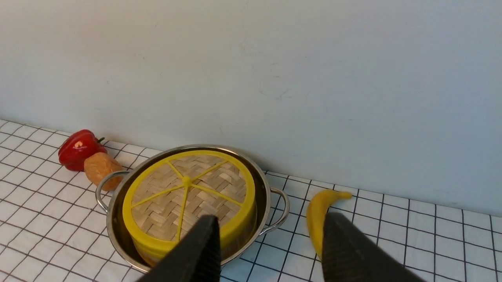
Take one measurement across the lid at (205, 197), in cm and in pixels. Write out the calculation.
Actual size ≈ 22.2 cm
Endpoints: (122, 206), (254, 193)
Size in the image = √((254 − 122)² + (206 − 193)²) = 133 px
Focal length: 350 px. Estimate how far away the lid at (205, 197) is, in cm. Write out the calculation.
Distance = focal length × actual size ÷ size in the image = 350 × 22.2 ÷ 133 = 58.4 cm
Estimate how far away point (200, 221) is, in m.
0.107
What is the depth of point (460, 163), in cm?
60.8
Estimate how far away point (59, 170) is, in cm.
83.4
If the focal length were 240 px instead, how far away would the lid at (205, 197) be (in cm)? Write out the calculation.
Distance = focal length × actual size ÷ size in the image = 240 × 22.2 ÷ 133 = 40.1 cm
